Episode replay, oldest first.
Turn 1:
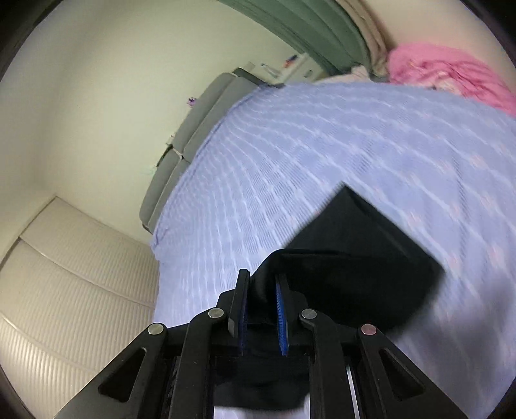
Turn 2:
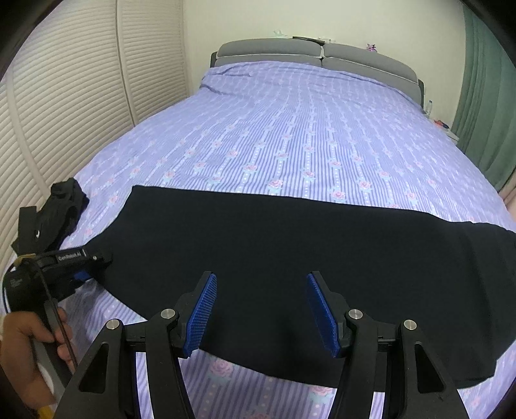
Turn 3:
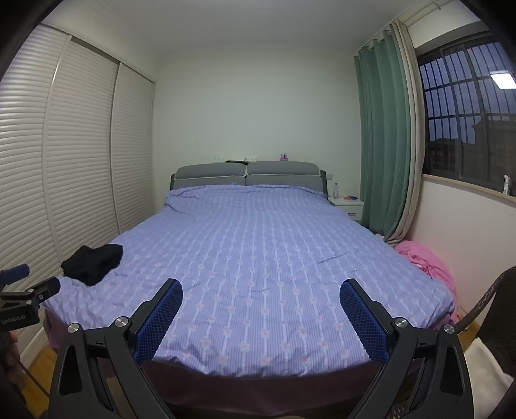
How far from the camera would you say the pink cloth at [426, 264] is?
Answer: 3.6 feet.
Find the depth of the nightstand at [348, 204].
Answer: 7.6 feet.
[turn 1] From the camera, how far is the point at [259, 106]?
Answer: 3.6 feet.
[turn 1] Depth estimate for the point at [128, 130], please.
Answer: 5.2 feet.
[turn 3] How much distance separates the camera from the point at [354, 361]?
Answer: 1.2 feet.
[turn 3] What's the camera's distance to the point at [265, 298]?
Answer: 2.0 feet.
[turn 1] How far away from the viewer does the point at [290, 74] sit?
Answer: 4.6 feet.
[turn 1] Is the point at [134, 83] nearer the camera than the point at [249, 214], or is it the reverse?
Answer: The point at [249, 214].
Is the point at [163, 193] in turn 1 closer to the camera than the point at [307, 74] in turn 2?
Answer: No.
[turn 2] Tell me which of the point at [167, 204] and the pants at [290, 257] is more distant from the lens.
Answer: The point at [167, 204].
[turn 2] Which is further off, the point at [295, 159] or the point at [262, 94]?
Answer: The point at [262, 94].
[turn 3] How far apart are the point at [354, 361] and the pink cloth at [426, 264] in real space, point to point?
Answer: 4.2 feet.
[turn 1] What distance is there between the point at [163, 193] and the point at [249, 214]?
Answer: 5.0 feet.
